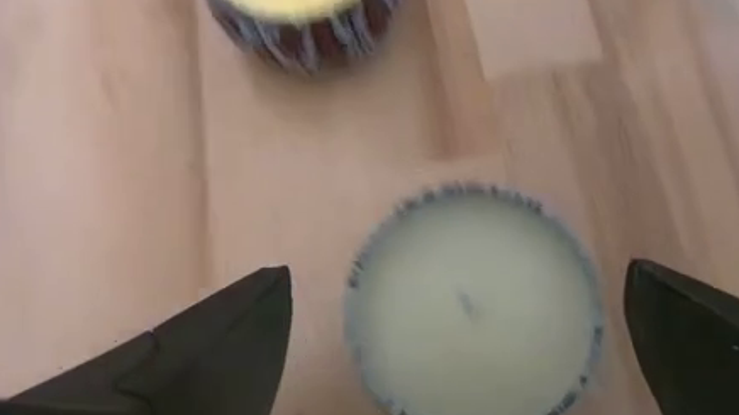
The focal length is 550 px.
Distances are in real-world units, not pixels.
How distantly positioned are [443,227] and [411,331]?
0.085 ft

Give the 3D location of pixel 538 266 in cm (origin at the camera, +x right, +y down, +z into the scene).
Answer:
(4.1, 1.4, 13.2)

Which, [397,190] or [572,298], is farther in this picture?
[397,190]

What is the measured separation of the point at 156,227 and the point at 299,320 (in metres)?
0.054

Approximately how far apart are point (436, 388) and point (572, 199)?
75 millimetres

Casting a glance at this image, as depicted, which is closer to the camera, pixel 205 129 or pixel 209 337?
pixel 209 337

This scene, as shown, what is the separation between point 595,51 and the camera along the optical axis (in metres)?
0.178

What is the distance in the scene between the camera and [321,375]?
15.9cm

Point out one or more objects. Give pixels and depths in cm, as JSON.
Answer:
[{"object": "tin", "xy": [470, 310], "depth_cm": 13.3}]

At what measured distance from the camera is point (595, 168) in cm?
16.7

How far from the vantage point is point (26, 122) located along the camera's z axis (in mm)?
189

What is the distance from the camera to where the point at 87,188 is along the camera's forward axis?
0.181 m

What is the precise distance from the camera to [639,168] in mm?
166

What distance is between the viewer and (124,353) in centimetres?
7.0

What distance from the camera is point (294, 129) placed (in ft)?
0.590

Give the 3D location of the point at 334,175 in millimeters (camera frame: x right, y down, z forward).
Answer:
(-11, -10, 175)
